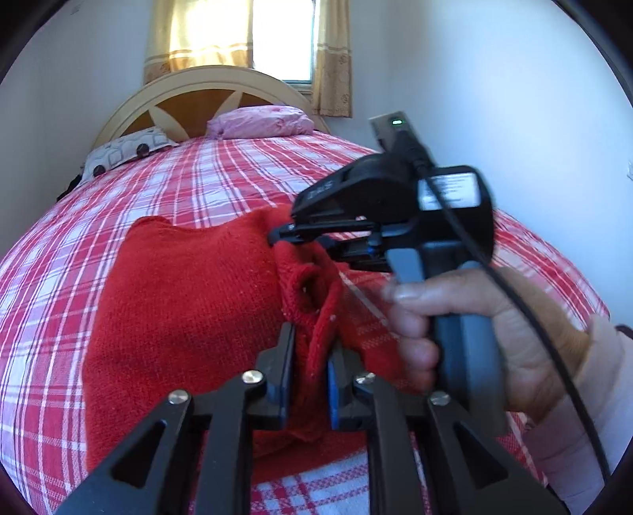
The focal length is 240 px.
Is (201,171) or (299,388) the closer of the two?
(299,388)

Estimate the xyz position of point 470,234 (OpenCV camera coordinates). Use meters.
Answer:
(0.080, -0.018, 0.101)

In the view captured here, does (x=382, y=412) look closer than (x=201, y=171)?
Yes

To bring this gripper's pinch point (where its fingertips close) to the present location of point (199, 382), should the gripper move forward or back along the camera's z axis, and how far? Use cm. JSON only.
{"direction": "back", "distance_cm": 2.5}

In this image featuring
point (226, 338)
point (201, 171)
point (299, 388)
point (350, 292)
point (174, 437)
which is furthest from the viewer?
point (201, 171)

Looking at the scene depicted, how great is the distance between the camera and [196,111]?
1.24m

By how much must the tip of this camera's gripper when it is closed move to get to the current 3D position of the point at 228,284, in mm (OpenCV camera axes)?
(-50, -26, 15)

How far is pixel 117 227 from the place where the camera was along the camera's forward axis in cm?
34.6

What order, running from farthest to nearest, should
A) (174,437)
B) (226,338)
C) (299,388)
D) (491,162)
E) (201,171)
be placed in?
(491,162) > (201,171) > (226,338) > (299,388) > (174,437)

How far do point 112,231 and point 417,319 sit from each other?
1.579 feet

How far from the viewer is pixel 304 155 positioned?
2.410 ft

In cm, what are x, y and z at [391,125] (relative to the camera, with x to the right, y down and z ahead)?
(6.2, -11.1, 15.4)

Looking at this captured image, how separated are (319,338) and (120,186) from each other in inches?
32.79

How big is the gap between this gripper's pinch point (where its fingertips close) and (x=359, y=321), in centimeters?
7.2

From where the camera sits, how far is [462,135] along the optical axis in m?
1.20

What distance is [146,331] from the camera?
0.11m

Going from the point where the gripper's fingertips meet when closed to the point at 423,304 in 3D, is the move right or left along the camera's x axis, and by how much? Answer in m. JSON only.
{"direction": "right", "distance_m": 0.057}

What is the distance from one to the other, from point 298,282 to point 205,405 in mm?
83

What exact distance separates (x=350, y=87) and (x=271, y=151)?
4.155 ft

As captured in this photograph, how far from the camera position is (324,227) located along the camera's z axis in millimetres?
150

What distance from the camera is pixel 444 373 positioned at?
100 mm

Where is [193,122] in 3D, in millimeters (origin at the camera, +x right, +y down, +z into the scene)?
(-786, -1000, 1277)

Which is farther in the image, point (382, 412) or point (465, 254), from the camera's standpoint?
point (465, 254)

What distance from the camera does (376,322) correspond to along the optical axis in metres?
0.19

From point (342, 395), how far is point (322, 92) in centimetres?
188.2

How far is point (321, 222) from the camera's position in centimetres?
15.1

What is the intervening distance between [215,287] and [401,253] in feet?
0.38
